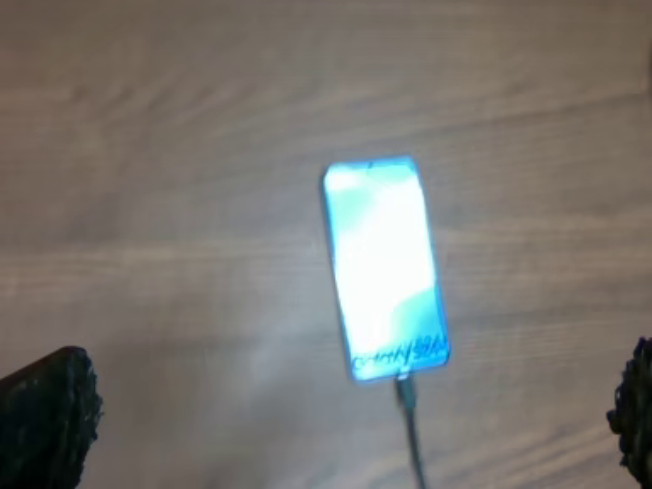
Input: gripper pushed 70 centimeters where it points... still short of the phone at column 378, row 227? (Y/N)
Output: N
Input: how far left-right is the phone at column 378, row 227 relative to the hand
Output: 0.8 centimeters right
